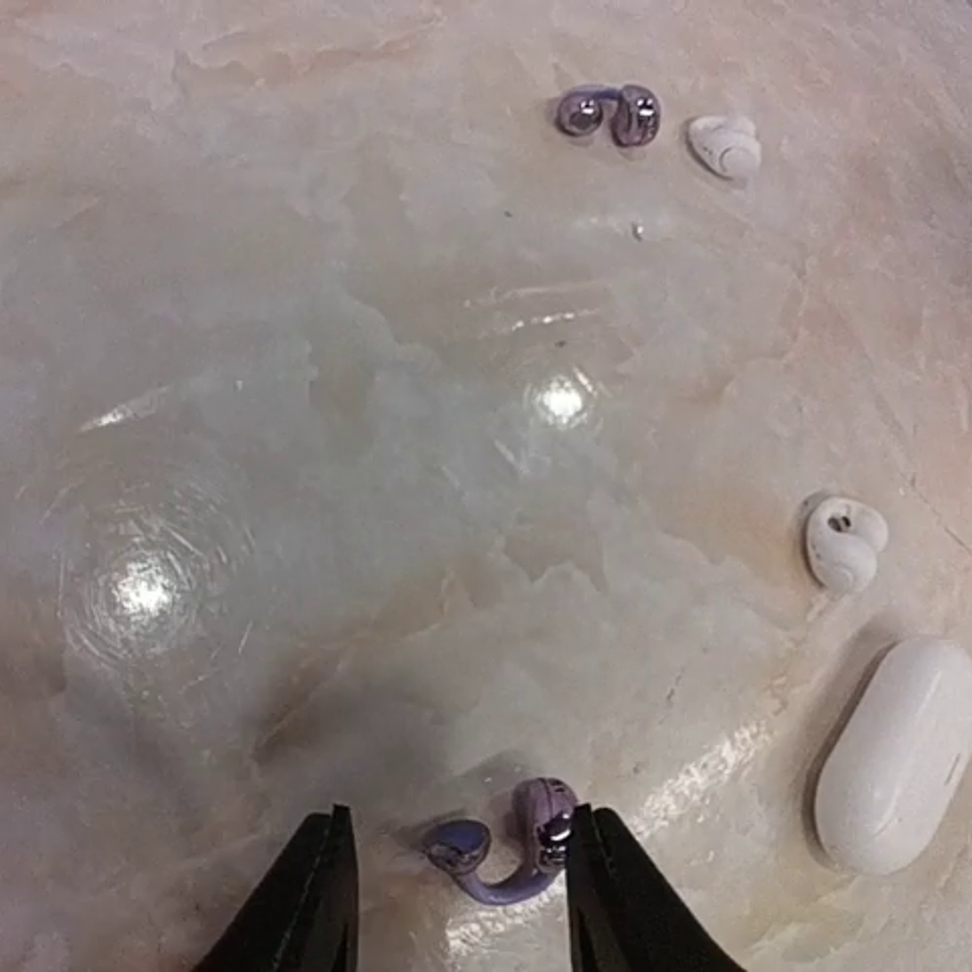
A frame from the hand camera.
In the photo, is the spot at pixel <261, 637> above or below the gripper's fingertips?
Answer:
Above.
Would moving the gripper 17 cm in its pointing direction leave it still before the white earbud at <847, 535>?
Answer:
No.
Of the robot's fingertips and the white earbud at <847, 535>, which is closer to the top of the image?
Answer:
The white earbud at <847, 535>.
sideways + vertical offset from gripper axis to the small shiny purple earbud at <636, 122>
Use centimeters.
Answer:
right: 5.1, up: 10.0
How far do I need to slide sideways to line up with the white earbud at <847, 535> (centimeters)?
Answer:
right: 9.9
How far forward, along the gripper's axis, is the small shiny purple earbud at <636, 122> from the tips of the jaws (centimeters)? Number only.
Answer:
14.1
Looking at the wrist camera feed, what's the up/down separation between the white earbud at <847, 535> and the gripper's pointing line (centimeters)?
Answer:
up: 0.5
